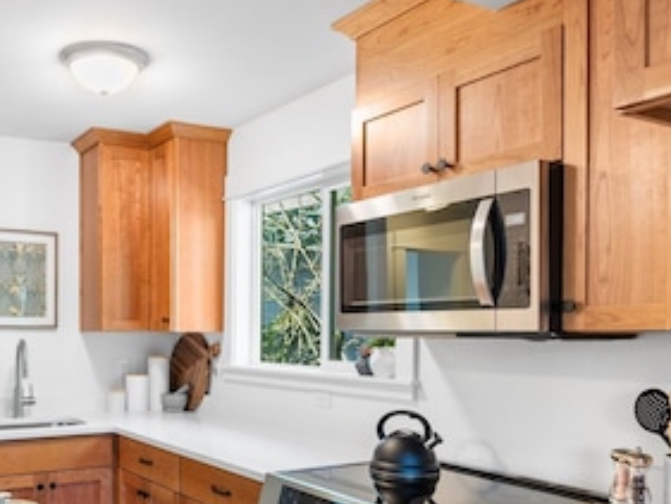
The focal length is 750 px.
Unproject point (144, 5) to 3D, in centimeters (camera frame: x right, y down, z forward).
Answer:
(-61, -78, 236)

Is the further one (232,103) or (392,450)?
(232,103)

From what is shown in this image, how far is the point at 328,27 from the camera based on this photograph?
104 inches

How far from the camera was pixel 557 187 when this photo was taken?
2005 millimetres

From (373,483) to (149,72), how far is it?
1.80 metres

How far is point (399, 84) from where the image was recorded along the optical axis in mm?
2412

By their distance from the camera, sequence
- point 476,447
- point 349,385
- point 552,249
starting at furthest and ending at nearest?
1. point 349,385
2. point 476,447
3. point 552,249

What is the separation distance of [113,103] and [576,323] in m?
2.26

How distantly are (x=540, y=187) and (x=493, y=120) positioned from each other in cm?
29

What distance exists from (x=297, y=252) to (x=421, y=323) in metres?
1.44

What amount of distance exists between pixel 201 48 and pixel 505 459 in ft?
5.72

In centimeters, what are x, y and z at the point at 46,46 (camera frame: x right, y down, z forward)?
(-105, -75, 262)

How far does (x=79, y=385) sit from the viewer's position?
12.8 feet

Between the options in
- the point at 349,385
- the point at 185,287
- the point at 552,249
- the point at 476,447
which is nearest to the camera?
the point at 552,249

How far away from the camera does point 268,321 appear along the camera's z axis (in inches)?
145

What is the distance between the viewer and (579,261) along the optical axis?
197 cm

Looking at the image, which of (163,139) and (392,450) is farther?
(163,139)

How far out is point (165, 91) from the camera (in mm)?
3194

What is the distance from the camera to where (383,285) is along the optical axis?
234 centimetres

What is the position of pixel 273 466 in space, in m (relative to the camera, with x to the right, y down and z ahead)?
(-0.21, 0.73, 2.48)

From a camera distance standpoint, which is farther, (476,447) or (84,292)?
(84,292)

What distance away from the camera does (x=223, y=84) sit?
314cm

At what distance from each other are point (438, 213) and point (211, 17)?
1004 mm
